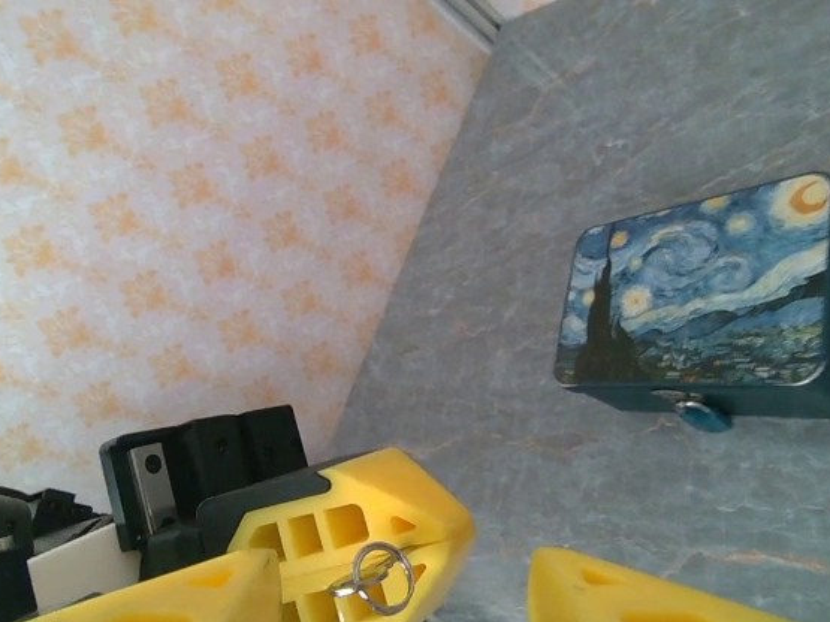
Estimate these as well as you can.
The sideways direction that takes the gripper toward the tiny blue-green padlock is right.
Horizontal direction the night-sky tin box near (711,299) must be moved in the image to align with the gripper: left.
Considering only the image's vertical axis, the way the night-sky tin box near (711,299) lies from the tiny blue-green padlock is up.
